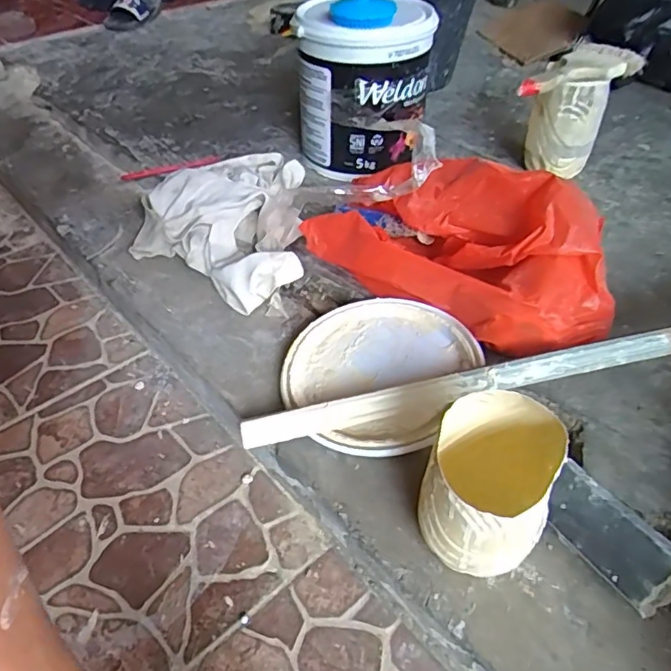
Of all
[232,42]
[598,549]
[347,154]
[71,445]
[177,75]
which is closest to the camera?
[598,549]

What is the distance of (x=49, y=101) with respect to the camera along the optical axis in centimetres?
103.0

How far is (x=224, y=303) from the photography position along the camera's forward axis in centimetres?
60.4

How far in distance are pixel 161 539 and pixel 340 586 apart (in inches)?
5.77

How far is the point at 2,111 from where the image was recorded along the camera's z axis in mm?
1043

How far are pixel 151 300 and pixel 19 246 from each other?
0.945 ft

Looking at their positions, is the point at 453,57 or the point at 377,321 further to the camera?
the point at 453,57

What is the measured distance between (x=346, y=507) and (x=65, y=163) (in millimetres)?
735

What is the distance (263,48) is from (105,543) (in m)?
1.09

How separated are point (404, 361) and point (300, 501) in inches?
6.03

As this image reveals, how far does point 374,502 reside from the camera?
1.376 ft

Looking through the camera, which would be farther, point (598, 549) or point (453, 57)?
point (453, 57)

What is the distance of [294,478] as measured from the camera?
1.484ft

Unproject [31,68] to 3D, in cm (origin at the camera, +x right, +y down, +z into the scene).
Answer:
(-64.9, -57.0, 118.8)

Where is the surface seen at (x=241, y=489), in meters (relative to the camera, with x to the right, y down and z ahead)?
(-0.080, 0.131, 0.472)

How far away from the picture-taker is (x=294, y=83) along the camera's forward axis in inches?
40.92

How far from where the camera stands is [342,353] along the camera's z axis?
0.52 meters

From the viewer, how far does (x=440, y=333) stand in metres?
0.52

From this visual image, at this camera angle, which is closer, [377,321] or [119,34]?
[377,321]

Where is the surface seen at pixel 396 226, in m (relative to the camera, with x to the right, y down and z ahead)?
(0.070, -0.125, 0.636)

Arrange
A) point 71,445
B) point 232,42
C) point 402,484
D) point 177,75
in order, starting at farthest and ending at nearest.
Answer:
point 232,42
point 177,75
point 71,445
point 402,484

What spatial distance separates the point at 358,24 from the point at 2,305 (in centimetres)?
53.6

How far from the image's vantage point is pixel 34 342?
61.4cm
